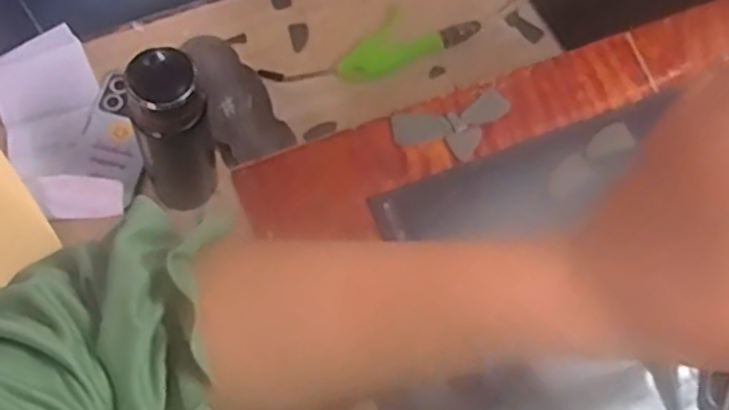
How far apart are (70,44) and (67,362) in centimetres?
70.9

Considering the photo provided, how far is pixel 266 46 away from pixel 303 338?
26.55 inches

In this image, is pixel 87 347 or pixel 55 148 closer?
pixel 87 347

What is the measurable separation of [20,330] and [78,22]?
1.014 metres

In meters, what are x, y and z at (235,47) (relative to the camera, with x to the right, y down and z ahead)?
(-0.157, -0.191, 0.934)

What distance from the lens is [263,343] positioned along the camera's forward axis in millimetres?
326

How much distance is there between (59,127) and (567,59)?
55.7cm

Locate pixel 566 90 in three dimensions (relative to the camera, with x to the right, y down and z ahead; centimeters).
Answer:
(16.5, -9.5, 65.5)

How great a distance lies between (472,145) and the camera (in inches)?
24.76

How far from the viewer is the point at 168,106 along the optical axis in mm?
664

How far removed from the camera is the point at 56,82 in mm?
888

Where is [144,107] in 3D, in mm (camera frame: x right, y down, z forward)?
(-190, -84, 661)

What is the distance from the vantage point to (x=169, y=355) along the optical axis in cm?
30.4

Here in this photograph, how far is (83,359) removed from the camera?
292 mm

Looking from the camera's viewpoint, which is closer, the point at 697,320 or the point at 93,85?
the point at 697,320

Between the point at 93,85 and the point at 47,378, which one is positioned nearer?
the point at 47,378

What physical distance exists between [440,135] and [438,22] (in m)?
0.402

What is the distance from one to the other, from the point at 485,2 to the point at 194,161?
43.5 centimetres

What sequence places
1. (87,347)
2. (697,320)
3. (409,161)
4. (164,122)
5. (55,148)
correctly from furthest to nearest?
(55,148) > (164,122) > (409,161) > (87,347) > (697,320)

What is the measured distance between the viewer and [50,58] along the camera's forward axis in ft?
2.958

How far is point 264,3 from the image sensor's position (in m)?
0.973

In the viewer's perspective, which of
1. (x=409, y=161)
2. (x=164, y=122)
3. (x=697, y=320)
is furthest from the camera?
(x=164, y=122)

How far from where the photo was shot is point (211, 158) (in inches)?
33.07
